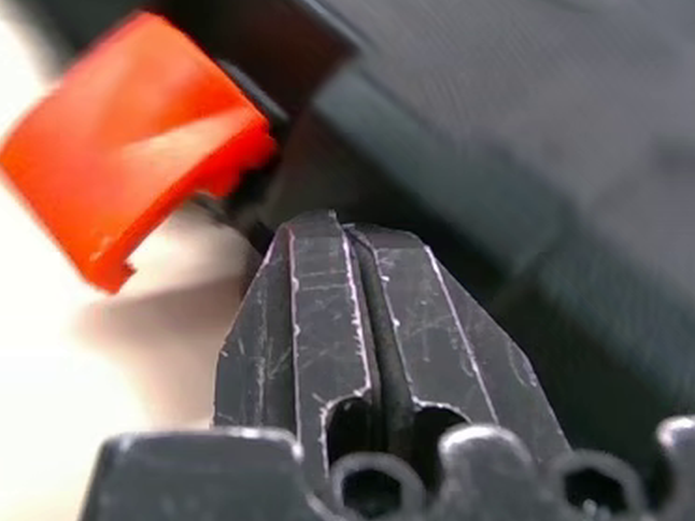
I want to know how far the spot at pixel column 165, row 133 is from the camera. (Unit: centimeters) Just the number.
10.4

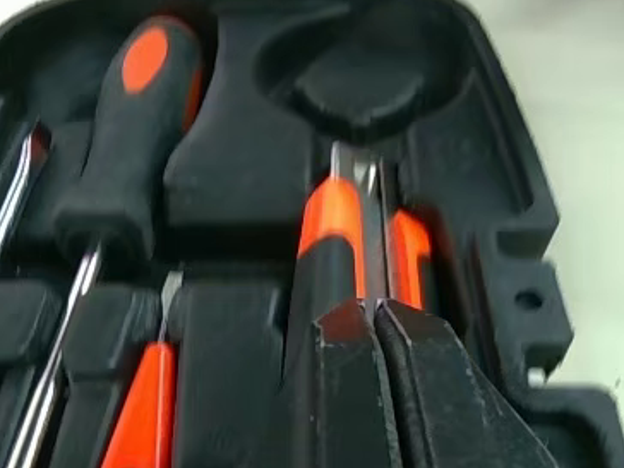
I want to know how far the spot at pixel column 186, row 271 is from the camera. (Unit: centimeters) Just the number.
14.9

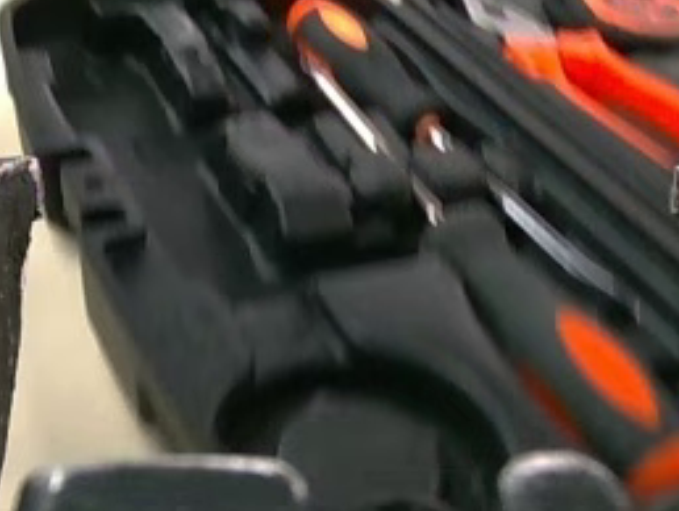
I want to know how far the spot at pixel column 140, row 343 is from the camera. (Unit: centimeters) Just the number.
21.6

